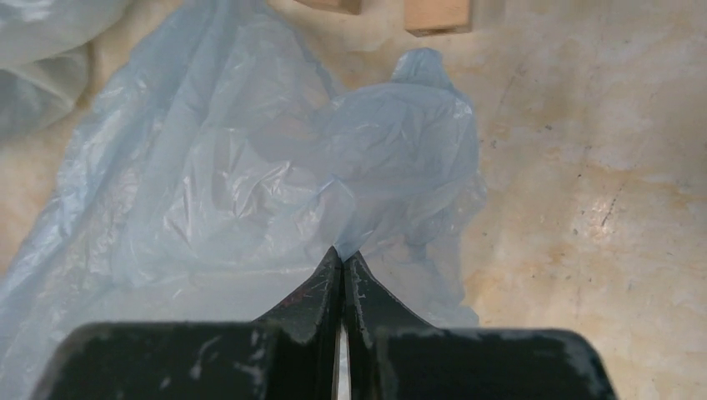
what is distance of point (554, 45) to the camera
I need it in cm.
It's about 17.8 cm away.

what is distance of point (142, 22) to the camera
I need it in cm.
It's about 25.4 cm away.

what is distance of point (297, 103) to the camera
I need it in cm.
It's about 20.4 cm away.

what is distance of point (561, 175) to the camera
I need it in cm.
It's about 19.4 cm away.

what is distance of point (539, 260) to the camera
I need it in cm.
It's about 21.0 cm away.

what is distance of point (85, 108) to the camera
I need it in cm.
It's about 29.8 cm away.

